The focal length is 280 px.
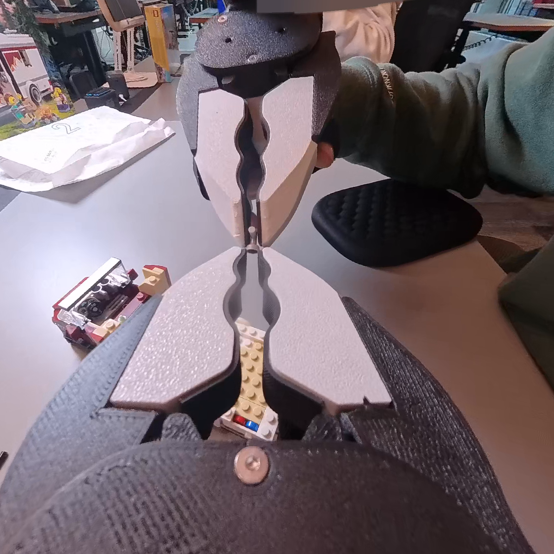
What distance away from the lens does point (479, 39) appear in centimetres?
377.3

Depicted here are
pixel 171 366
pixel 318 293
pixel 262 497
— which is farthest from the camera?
pixel 318 293

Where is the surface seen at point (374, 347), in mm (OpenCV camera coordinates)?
(26, 19, 81)

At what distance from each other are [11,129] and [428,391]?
639 mm

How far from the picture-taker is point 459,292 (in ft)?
0.916

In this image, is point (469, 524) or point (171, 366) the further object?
point (171, 366)

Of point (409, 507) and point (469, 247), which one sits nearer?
point (409, 507)

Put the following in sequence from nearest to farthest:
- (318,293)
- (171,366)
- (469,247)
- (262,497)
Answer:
(262,497)
(171,366)
(318,293)
(469,247)

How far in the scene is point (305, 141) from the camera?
13.8 centimetres

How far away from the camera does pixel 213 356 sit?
7.4cm

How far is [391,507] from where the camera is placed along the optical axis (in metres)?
0.048

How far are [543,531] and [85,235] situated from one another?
42.0cm

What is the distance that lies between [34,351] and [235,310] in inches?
8.03

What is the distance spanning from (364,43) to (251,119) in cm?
78.6

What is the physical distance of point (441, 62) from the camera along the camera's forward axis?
2.902 feet

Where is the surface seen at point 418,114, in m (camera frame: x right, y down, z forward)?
(0.119, -0.140, 0.252)

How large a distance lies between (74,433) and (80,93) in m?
0.834

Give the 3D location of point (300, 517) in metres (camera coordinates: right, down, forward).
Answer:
(0.003, 0.037, 0.045)

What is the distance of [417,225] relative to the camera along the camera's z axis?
31.5 cm

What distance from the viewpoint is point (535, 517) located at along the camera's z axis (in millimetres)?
168

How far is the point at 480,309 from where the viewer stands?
267 millimetres

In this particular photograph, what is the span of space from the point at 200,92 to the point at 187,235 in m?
0.177
